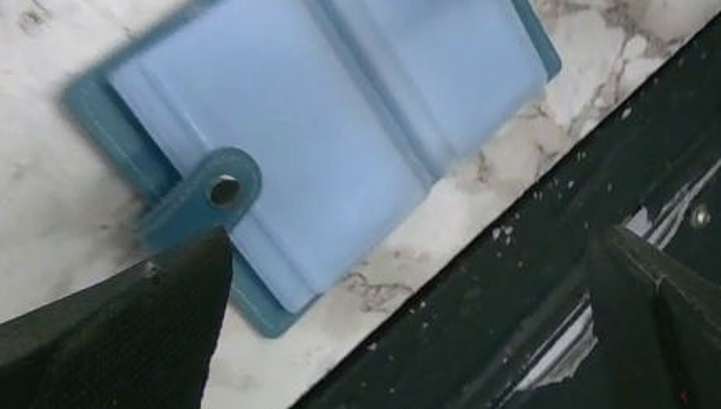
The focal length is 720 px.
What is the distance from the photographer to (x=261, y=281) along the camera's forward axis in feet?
0.792

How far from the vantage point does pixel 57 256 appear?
0.710 ft

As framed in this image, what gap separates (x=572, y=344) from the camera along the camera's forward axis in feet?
1.052

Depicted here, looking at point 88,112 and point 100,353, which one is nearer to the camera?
point 100,353

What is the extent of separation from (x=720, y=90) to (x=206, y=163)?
0.281 m

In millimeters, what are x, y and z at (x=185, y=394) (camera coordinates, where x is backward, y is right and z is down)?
(-127, -29, 32)

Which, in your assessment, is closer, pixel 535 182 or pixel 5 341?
pixel 5 341

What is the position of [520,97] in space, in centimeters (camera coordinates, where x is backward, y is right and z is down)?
(-28.1, 6.4, -4.3)

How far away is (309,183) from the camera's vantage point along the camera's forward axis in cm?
24.1

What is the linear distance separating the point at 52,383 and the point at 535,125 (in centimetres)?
24.4

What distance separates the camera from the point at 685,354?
91 mm

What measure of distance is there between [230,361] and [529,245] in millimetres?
133

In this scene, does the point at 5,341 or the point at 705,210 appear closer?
the point at 5,341

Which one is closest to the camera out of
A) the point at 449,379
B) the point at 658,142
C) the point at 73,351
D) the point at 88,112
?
the point at 73,351

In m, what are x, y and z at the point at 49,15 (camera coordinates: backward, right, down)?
(-0.207, -0.086, -0.053)

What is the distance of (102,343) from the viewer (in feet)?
0.319

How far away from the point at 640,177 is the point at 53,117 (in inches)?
9.95

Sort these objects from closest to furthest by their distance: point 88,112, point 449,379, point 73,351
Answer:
point 73,351 → point 88,112 → point 449,379

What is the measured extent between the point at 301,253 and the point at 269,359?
3.9cm

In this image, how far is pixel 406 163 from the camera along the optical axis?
261 millimetres

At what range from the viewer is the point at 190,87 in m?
0.220

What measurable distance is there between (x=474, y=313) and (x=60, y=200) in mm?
160

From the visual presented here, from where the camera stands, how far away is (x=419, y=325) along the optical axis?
28.2 centimetres
